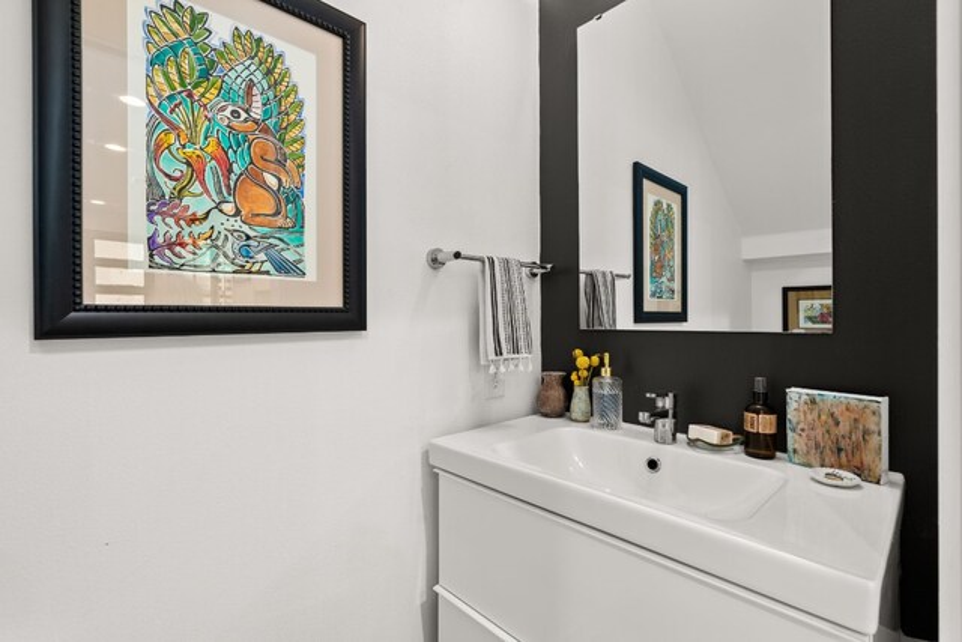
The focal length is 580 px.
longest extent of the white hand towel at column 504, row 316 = 1 foot.
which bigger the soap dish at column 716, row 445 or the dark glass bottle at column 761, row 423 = The dark glass bottle.
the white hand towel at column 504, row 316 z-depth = 5 feet.
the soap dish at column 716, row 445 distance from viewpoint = 4 feet.
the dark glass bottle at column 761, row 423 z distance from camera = 4 feet.
